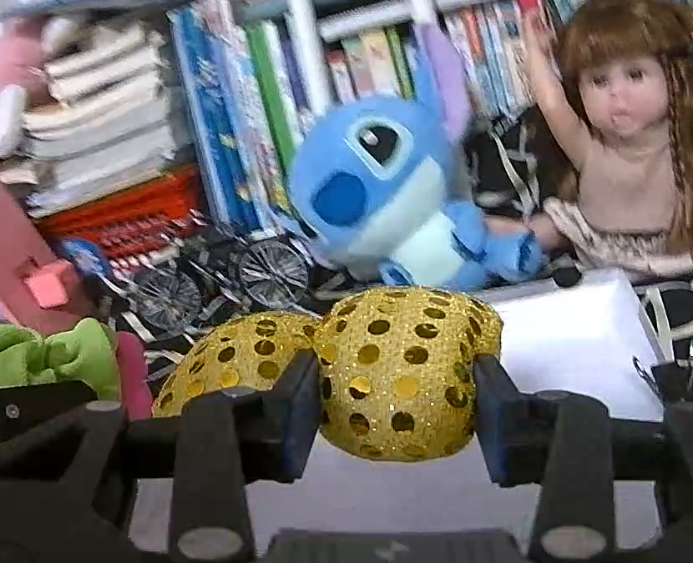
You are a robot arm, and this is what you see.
In camera coordinates, the spot at pixel <115, 161> has a depth of 60cm.
The 3D distance between the spot at pixel <508, 508> and the spot at pixel <634, 93> comes to 29cm.
Looking at the spot at pixel <508, 508> and the spot at pixel <326, 229>, the camera sits closer to the spot at pixel <508, 508>.
